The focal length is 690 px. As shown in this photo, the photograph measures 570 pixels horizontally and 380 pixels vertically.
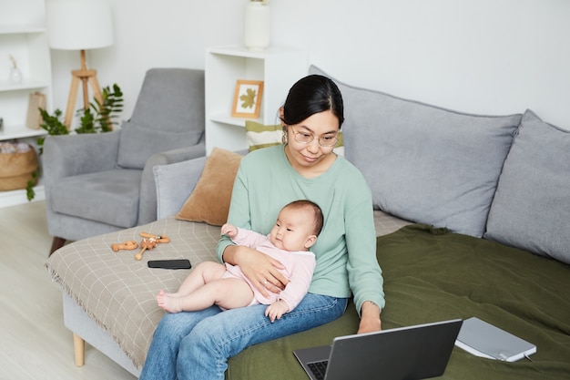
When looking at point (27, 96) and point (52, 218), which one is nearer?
point (52, 218)

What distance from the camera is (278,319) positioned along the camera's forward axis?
174cm

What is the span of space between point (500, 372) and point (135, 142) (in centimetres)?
249

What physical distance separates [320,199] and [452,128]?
83 centimetres

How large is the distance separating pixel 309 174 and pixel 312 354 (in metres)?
0.53

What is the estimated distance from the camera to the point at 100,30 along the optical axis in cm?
385

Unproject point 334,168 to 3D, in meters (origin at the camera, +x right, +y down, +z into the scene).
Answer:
(0.14, -0.06, 1.94)

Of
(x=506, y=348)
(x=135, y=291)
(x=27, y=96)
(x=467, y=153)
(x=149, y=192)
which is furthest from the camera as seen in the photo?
(x=27, y=96)

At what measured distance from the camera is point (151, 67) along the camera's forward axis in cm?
413

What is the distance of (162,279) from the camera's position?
214 cm

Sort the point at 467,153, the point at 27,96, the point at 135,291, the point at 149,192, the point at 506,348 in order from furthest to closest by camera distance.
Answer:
the point at 27,96
the point at 149,192
the point at 467,153
the point at 135,291
the point at 506,348

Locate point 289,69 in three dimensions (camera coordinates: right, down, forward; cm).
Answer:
(2, -56, 321)

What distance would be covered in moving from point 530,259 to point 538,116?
1.94 ft

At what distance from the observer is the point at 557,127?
7.82 feet

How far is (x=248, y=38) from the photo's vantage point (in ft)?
10.6

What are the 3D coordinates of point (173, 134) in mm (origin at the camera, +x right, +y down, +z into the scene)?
(-581, -290, 3607)

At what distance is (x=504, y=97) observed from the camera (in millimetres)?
2623

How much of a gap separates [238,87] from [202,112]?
323 mm

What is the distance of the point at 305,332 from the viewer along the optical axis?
180 centimetres

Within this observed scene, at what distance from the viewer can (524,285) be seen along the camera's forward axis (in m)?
2.07

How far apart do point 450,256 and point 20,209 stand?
9.32ft

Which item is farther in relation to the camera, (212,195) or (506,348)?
(212,195)
